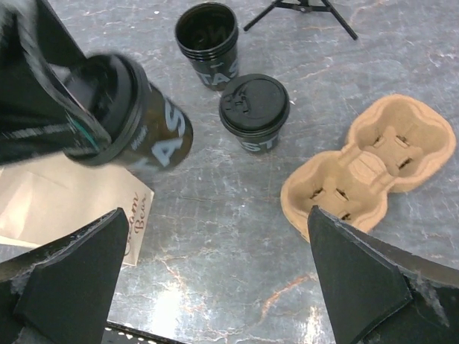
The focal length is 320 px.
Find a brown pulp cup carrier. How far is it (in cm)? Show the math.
Position in the image: (400, 143)
Edges: (298, 230), (435, 111)
Apparent span = sqrt((435 - 298)^2 + (230 - 111)^2) = 181 px
Real span ≈ 21.8 cm
Distance = focal length * real span / apparent span = 320 * 21.8 / 181 = 38.5 cm
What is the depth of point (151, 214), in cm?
48.6
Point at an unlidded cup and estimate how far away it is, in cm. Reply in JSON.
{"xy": [207, 31], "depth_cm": 49.0}
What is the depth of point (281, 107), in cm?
39.0
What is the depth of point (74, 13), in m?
0.674
